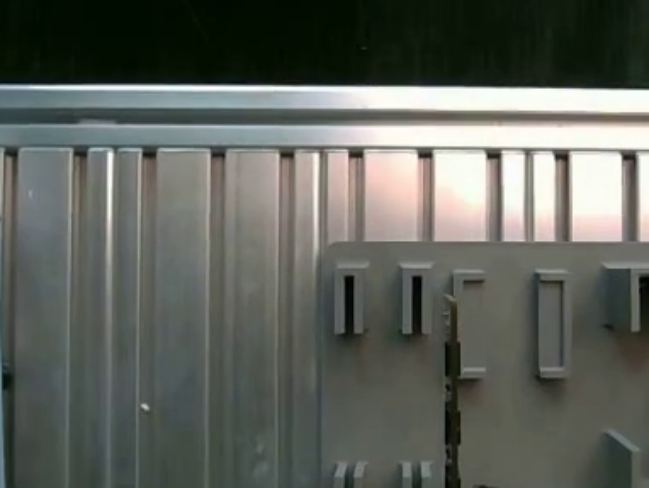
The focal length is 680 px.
| depth at point <354, 218> | 390 mm. |
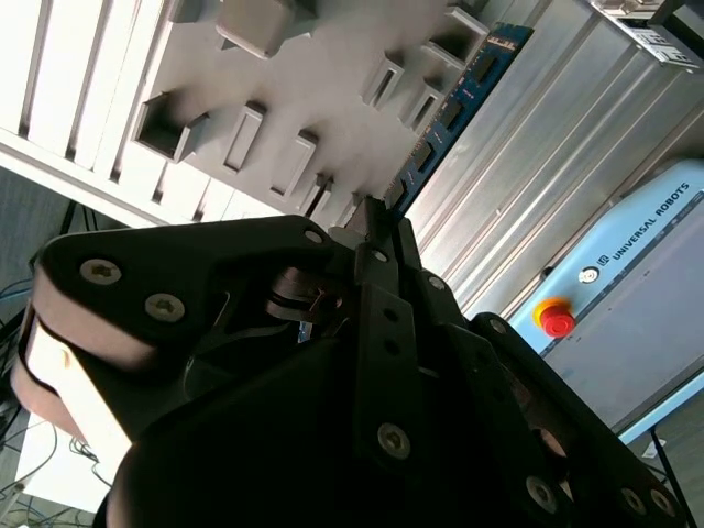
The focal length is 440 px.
| depth at point <237, 421> | 65 mm. |
